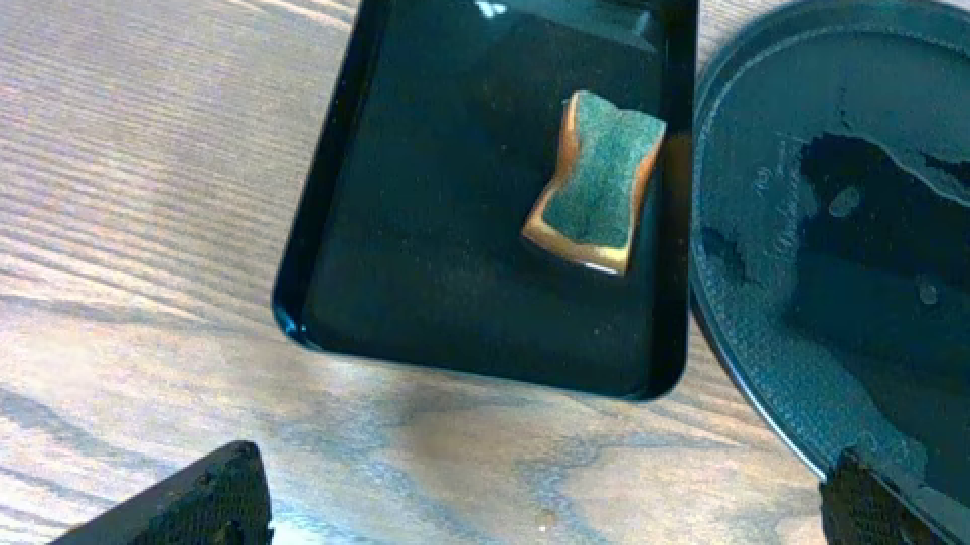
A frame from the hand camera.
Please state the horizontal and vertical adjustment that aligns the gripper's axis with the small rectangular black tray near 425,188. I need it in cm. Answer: Left 6.5cm, down 5.2cm.
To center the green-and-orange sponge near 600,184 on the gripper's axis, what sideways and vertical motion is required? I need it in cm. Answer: Right 2.7cm, down 4.5cm.
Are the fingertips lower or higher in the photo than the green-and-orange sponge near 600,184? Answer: Lower.
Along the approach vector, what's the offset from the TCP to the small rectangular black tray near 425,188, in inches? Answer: Around 10.1in.
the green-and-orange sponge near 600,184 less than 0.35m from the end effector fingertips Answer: Yes.
